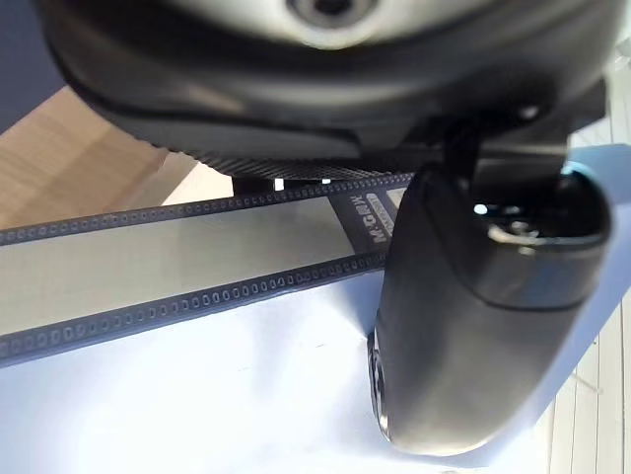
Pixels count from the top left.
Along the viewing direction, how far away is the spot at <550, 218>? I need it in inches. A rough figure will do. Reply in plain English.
From the lens, the spot at <550, 218> is about 2 inches away.

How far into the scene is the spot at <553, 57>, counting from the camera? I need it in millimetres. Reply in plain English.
From the viewpoint of this photo, the spot at <553, 57> is 39 millimetres away.

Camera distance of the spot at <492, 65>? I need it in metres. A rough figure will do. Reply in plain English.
The spot at <492, 65> is at a depth of 0.04 metres.

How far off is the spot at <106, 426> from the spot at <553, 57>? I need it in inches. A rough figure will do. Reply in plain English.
A string stretched from the spot at <553, 57> to the spot at <106, 426> would measure 5 inches.

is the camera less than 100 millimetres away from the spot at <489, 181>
Yes

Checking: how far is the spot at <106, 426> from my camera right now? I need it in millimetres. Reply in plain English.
Looking through the camera, the spot at <106, 426> is about 85 millimetres away.

